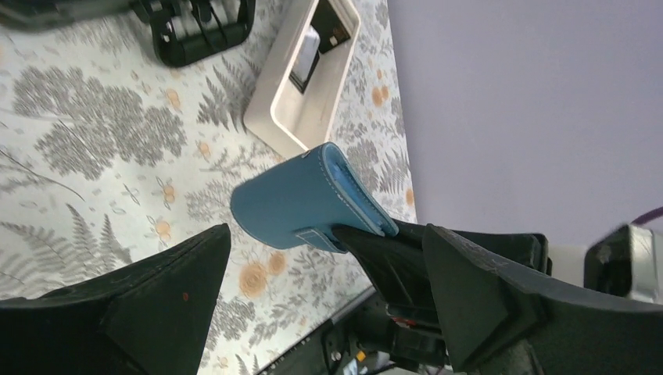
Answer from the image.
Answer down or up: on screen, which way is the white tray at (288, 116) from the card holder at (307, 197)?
Up.

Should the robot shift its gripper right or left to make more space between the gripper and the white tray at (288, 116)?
Right.

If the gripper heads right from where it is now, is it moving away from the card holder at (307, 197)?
Yes.

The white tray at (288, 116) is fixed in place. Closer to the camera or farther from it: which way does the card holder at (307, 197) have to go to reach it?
Farther.

